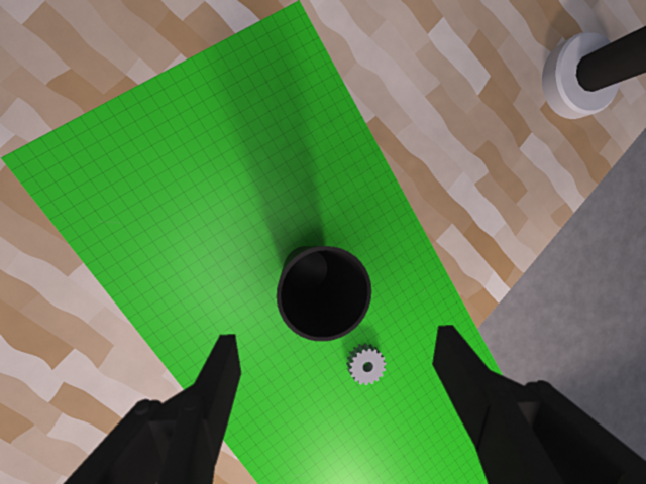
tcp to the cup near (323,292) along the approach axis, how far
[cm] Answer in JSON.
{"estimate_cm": 14.8}

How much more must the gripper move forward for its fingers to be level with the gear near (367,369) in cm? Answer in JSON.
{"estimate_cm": 14.5}

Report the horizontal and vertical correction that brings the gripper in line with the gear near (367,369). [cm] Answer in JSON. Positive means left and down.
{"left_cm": -4.9, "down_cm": 15.9}

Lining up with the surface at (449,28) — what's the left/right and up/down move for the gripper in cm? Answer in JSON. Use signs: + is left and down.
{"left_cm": -14.2, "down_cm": -18.9}

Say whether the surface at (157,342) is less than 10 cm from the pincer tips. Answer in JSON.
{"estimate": false}

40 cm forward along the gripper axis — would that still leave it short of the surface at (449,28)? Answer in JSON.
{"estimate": false}

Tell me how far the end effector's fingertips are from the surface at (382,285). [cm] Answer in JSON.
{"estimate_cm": 20.9}

